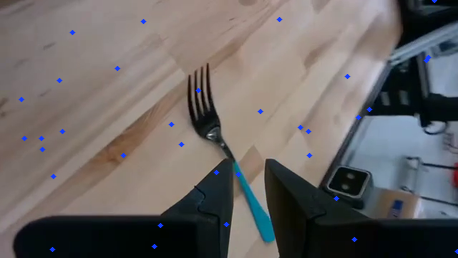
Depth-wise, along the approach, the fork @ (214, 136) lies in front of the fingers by 0.092 m.
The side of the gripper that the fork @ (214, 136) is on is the left.
